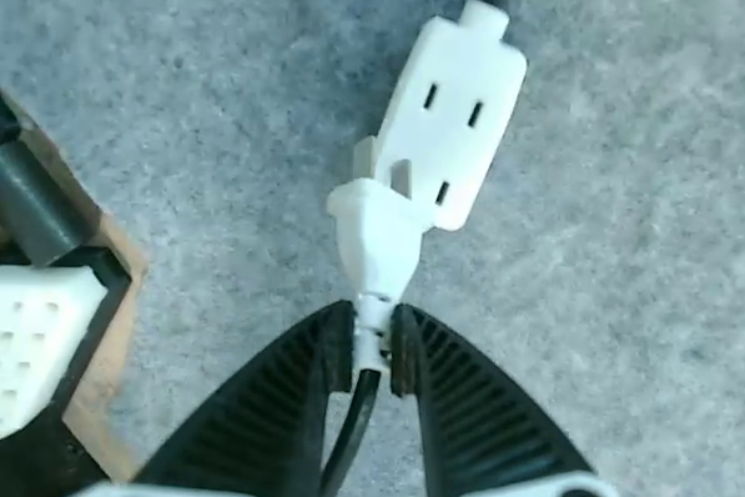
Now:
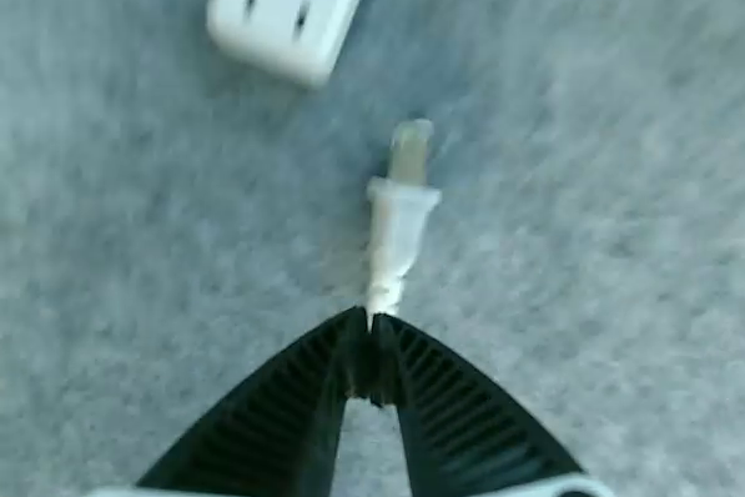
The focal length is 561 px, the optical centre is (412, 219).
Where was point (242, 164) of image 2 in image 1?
hidden
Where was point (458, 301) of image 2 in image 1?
[565, 378]
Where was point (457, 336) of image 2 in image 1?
[561, 406]
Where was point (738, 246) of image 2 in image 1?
out of view
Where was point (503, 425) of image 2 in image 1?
on the gripper
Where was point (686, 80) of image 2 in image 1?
out of view
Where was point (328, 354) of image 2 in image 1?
on the gripper
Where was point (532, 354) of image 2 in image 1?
[627, 422]
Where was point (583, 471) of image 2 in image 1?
on the gripper
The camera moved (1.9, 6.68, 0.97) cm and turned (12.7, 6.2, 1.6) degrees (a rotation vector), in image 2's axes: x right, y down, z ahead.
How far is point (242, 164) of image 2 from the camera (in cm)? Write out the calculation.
Match in image 1: hidden, so can't triangulate
Depth ≈ 15.5 cm
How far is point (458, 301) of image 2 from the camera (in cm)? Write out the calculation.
Match in image 1: (565, 378)
Lens distortion: small
Corrected for the turn = (565, 378) rotated by (-12.7, -6.2, -1.6) degrees = (519, 514)
Disparity in y = 514 − 301 = 213 px
Pixels from centre = 514 − 219 = 295 px
Depth = (focal length × move down − pixels from centre × move ahead) ÷ disparity = (561 × 6.68 − 295 × 0.97) ÷ 213 = (3747.48 − 286.15) ÷ 213 = 3461.33 ÷ 213 = 16.3 cm
